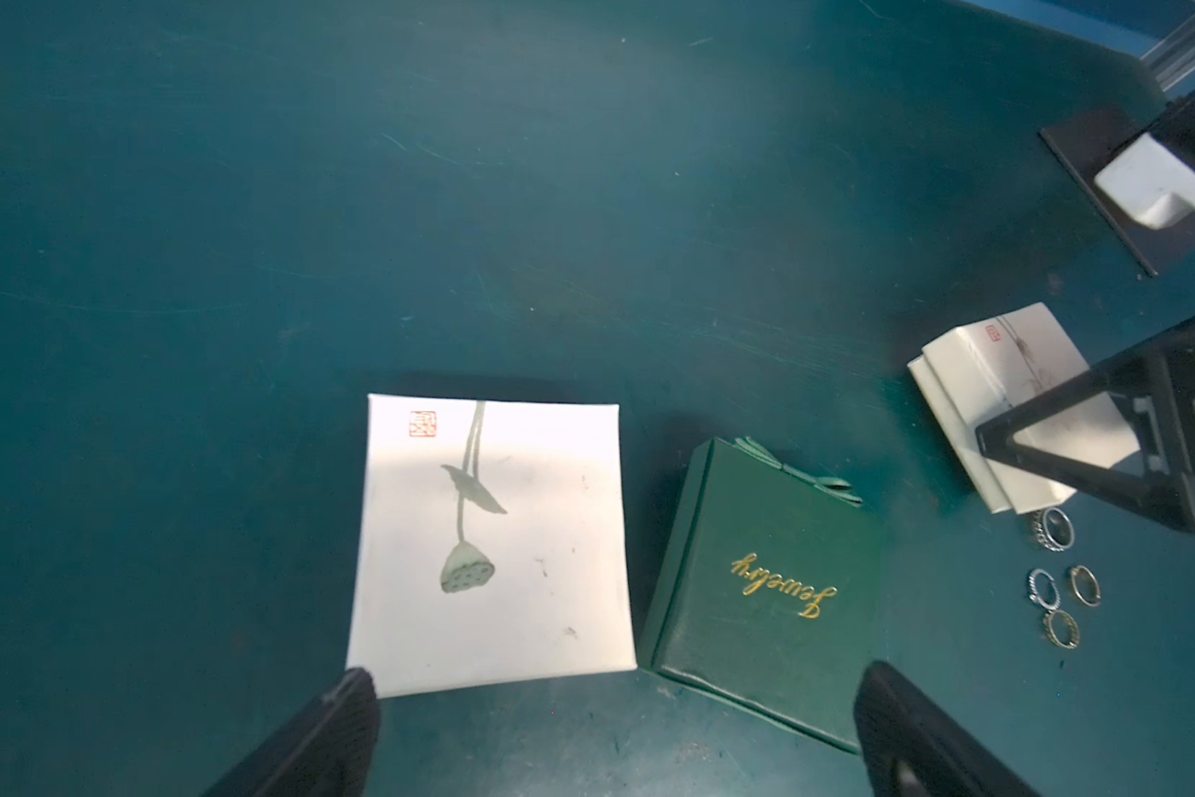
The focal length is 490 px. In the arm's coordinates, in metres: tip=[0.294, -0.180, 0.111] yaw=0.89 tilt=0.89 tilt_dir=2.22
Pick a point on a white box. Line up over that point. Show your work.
White box: at (491, 589)
Where the gripper would land: (560, 639)
Gap right in the image ≈ -0.023 m
Gap up in the image ≈ 0.014 m
Image right, in the arm's axes = (cos(yaw), sin(yaw)) = (cos(0.89), sin(0.89)) = (0.629, 0.777)
Image up, in the arm's axes = (-sin(yaw), cos(yaw)) = (-0.777, 0.629)
Move = gap right × image right + gap up × image up = -0.023 × (0.629, 0.777) + 0.014 × (-0.777, 0.629) = (-0.025, -0.009) m
Goal = tip + move = (0.294, -0.180) + (-0.025, -0.009) = (0.269, -0.189) m
Distance to move = √((-0.025)² + (-0.009)²) = 0.027 m
Lined up to begin with (within 0.02 m)? 0.027 ≥ 0.02, so no
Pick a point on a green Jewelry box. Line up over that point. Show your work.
Green Jewelry box: at (762, 610)
Where the gripper would land: (560, 639)
Gap right in the image ≈ 0.073 m
Gap up in the image ≈ 0.007 m
Image right, in the arm's axes = (cos(yaw), sin(yaw)) = (cos(0.89), sin(0.89)) = (0.629, 0.777)
Image up, in the arm's axes = (-sin(yaw), cos(yaw)) = (-0.777, 0.629)
Move = gap right × image right + gap up × image up = 0.073 × (0.629, 0.777) + 0.007 × (-0.777, 0.629) = (0.040, 0.061) m
Goal = tip + move = (0.294, -0.180) + (0.040, 0.061) = (0.334, -0.119) m
Distance to move = √(0.040² + 0.061²) = 0.073 m
Lined up to begin with (within 0.02 m)? 0.073 ≥ 0.02, so no
